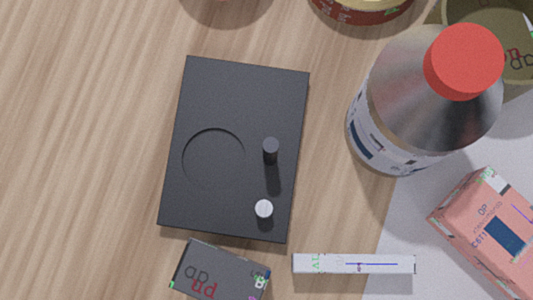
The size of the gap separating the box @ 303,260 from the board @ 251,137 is 0.7 centimeters.
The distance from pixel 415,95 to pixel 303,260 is 12.3 centimeters.
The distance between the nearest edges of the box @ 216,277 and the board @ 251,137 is 0.5 centimeters.
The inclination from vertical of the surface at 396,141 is 1°.
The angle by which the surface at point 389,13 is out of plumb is 0°.
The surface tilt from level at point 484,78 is 0°.
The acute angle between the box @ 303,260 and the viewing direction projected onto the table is 90°.
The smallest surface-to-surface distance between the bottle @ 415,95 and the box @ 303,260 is 4.8 centimeters.
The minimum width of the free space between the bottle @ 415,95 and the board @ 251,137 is 2.7 centimeters.
